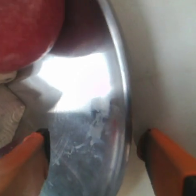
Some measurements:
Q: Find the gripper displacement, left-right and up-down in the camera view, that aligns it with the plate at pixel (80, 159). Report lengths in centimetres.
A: Left: 1.4cm, down: 3.4cm
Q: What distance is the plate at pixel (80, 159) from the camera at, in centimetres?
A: Roughly 15.7cm
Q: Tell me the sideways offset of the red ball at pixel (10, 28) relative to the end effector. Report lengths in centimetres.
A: Left: 4.0cm
